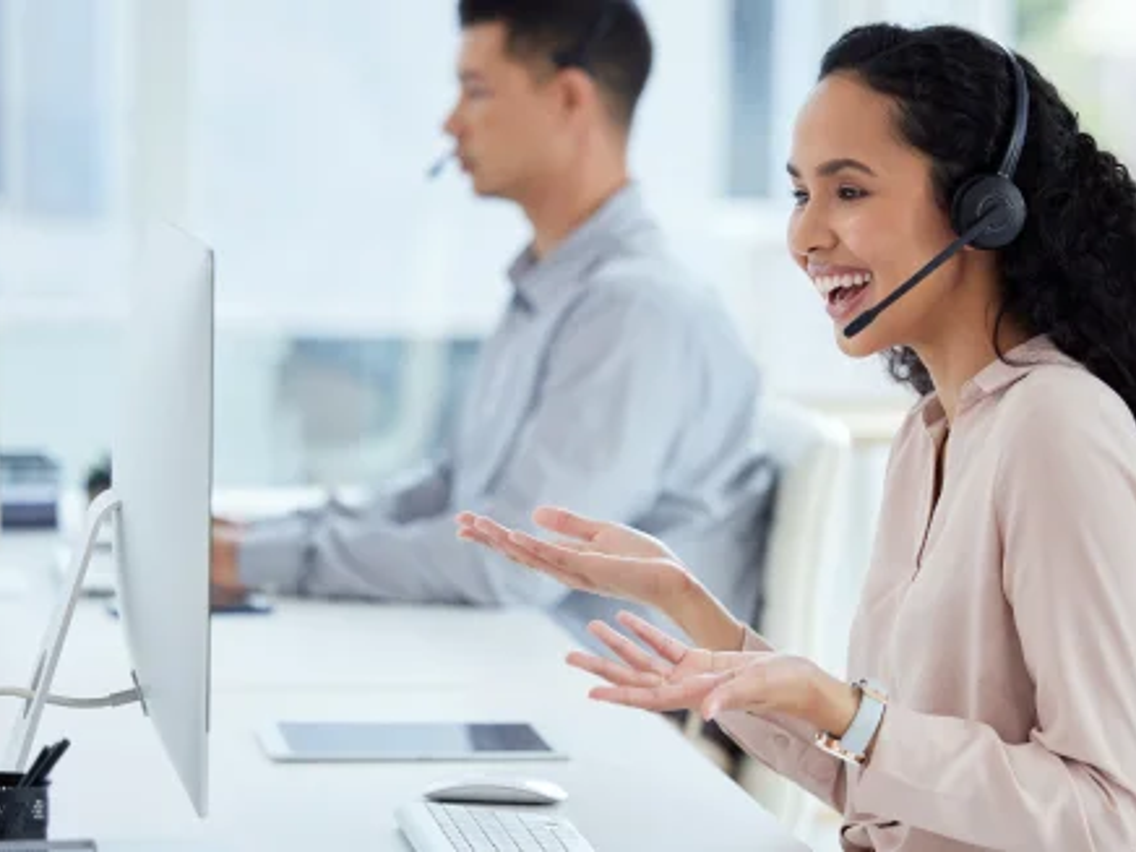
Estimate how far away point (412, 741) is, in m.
3.02
